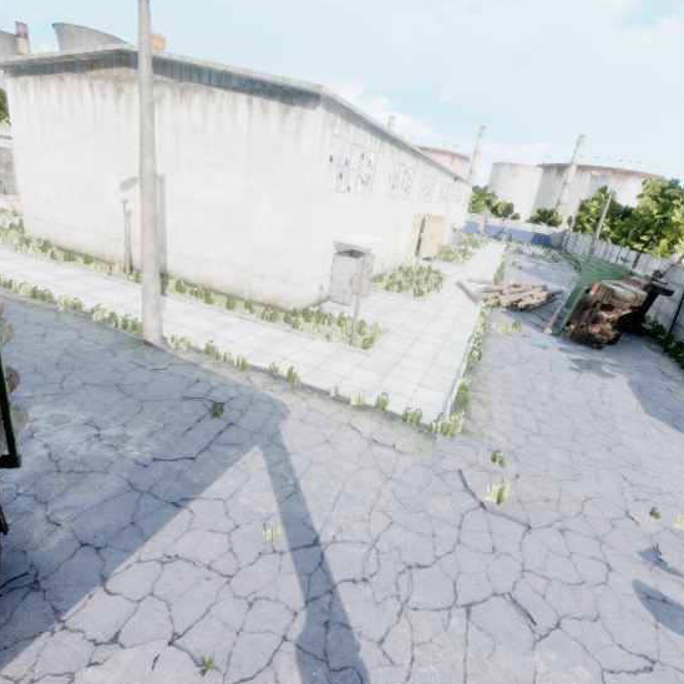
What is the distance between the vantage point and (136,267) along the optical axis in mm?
18923

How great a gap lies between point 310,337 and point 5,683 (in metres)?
10.8

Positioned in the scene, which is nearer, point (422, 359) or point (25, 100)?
point (422, 359)

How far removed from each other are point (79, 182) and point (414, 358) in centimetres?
1758

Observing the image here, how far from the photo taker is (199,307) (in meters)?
15.7

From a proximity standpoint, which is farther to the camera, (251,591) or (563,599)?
(563,599)

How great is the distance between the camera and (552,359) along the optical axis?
15666 mm

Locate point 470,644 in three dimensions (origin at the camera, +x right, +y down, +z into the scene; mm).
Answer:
(1639, 3849, 5132)

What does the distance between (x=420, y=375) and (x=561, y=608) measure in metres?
7.36

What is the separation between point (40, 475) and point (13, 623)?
2623mm

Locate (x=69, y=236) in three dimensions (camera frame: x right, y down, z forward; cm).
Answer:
(-1357, -530, 2011)

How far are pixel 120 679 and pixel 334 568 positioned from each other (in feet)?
8.92

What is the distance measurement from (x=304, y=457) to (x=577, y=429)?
24.9 feet

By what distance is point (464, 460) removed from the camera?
872 cm

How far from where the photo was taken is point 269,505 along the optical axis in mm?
6844

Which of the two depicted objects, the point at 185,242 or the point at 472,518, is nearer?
the point at 472,518

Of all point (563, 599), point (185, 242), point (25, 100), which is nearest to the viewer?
point (563, 599)

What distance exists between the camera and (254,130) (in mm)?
14623

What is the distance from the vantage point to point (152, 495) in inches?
265

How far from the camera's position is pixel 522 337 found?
706 inches

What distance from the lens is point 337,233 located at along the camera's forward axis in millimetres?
17757

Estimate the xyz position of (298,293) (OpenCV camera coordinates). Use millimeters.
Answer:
(-1725, -1954, 15885)

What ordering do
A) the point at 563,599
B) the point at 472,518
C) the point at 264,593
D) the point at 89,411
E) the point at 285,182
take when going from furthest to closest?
1. the point at 285,182
2. the point at 89,411
3. the point at 472,518
4. the point at 563,599
5. the point at 264,593
